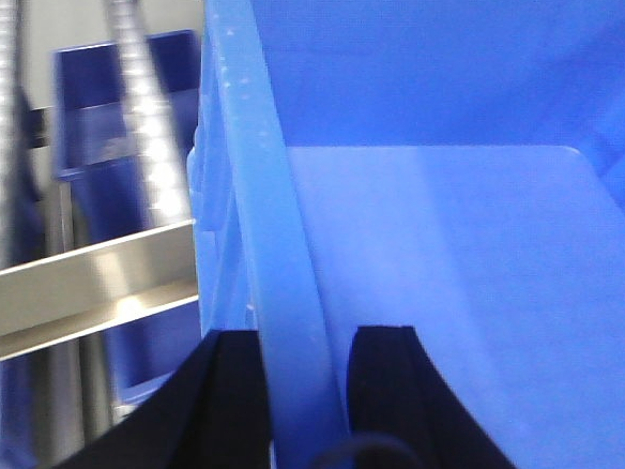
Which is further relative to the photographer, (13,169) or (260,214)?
(13,169)

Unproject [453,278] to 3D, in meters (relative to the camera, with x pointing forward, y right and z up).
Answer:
(0.329, 0.087, -0.027)

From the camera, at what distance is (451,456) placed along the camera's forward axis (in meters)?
0.073

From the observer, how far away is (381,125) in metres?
0.352

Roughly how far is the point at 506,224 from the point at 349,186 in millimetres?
110

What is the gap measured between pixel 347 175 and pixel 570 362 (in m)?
0.175

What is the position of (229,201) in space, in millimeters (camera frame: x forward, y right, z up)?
(190, -30, 12)

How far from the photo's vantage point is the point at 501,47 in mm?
310

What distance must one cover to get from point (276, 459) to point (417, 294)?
8.91 inches

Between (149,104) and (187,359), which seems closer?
(187,359)

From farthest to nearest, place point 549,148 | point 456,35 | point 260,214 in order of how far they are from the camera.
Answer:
point 549,148
point 456,35
point 260,214

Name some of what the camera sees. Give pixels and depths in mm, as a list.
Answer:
- blue bin (433,244): 339 mm

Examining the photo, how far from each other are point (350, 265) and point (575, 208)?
0.581 ft

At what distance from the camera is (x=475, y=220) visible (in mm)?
355

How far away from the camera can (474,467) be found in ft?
0.232

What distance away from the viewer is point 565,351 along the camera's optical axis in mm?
317

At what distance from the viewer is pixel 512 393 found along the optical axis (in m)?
0.296

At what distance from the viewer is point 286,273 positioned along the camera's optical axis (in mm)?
104
